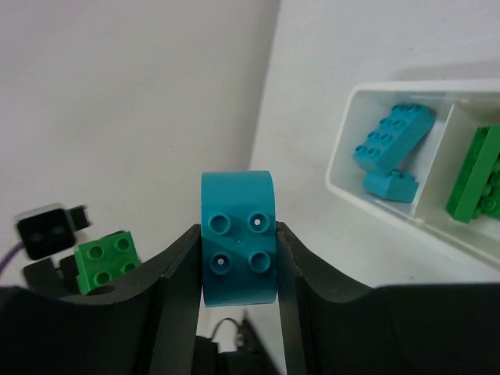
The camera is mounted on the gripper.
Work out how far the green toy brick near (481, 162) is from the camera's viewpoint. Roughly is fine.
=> 190 millimetres, roughly.
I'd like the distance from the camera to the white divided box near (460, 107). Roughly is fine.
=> Roughly 199 millimetres.
